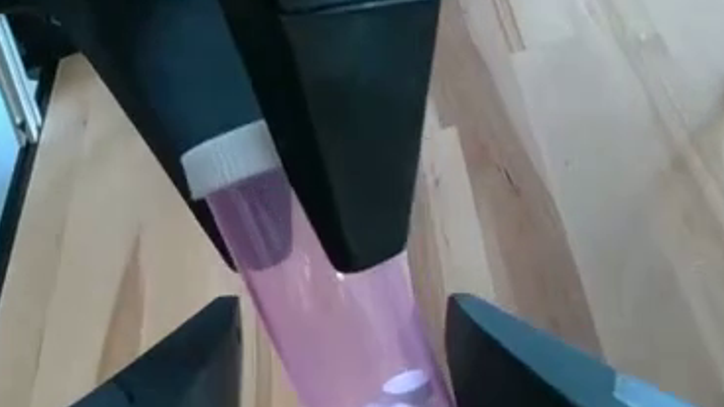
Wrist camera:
The end effector points straight at the white cap at pixel (235, 154) after shifting 0.019 m to the left and 0.031 m up.
The separation between the fingertips and the pink bottle at pixel (345, 327) measures 0.009 m.
